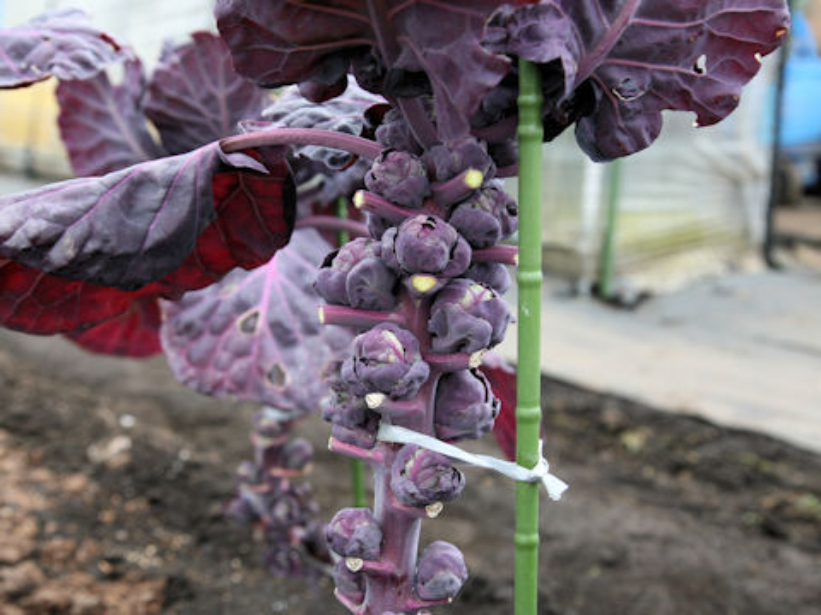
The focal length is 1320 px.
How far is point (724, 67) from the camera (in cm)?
60.8
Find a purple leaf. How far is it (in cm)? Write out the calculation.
Position in the image: (257, 332)
Edge pixels: (175, 373), (318, 301)
Span in pixels = √((318 − 175)² + (373 − 301)²) = 160 px
Real span ≈ 10.3 cm
Distance from the camera = focal length × real span ÷ span in pixels = 1320 × 10.3 ÷ 160 = 85.0 cm
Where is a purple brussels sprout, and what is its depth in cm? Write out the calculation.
Position in the image: (385, 363)
Edge pixels: (342, 364), (425, 363)
Span in pixels = √((425 − 342)² + (364 − 363)²) = 83 px
Real span ≈ 3.6 cm
Distance from the camera = focal length × real span ÷ span in pixels = 1320 × 3.6 ÷ 83 = 57.3 cm
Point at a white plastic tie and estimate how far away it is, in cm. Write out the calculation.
Position in the image: (479, 458)
Edge pixels: (380, 429), (567, 486)
Span in pixels = √((567 − 380)² + (486 − 429)²) = 195 px
Real span ≈ 8.8 cm
Distance from the camera = focal length × real span ÷ span in pixels = 1320 × 8.8 ÷ 195 = 59.6 cm
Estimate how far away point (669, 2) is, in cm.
58.8
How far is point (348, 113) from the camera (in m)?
0.675
